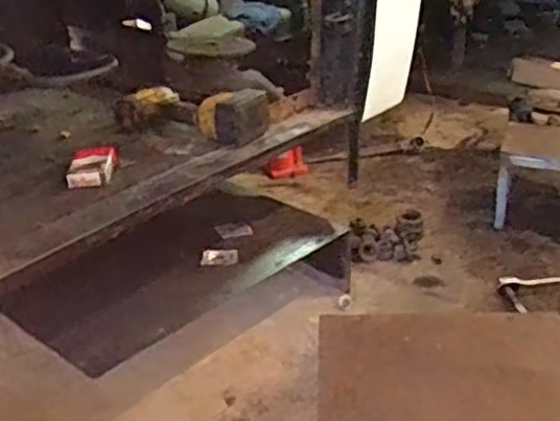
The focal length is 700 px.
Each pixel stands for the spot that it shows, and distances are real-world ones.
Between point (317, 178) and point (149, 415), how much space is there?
994mm

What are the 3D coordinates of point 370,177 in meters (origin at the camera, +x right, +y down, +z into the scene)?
(0.268, -0.099, 2.067)

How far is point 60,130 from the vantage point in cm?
136.8

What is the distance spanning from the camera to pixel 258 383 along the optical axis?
51.04 inches

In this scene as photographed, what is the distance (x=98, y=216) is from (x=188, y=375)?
431 mm

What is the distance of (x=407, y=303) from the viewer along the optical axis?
1.556 m

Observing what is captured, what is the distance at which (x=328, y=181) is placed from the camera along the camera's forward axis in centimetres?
209.1

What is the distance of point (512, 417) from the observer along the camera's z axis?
34.16 inches

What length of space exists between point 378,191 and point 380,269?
43.9 centimetres

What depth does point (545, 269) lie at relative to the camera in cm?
159.8

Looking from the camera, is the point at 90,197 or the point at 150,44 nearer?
the point at 90,197

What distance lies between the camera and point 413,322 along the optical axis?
1052 mm

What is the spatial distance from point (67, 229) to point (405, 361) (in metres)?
0.490

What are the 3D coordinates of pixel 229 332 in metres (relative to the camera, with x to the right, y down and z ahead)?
(-0.094, 0.234, 1.417)

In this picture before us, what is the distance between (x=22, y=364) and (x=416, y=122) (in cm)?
162.6

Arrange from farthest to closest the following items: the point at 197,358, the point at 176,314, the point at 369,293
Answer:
the point at 369,293
the point at 197,358
the point at 176,314

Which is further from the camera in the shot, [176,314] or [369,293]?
[369,293]

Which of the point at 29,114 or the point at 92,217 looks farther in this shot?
the point at 29,114

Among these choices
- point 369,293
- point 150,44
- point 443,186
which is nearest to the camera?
point 369,293

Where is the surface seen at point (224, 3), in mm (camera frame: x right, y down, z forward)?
(-183, -683, 2310)

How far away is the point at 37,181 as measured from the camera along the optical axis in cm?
112.8

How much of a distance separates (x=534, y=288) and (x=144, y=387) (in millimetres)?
816

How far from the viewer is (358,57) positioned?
1411 mm
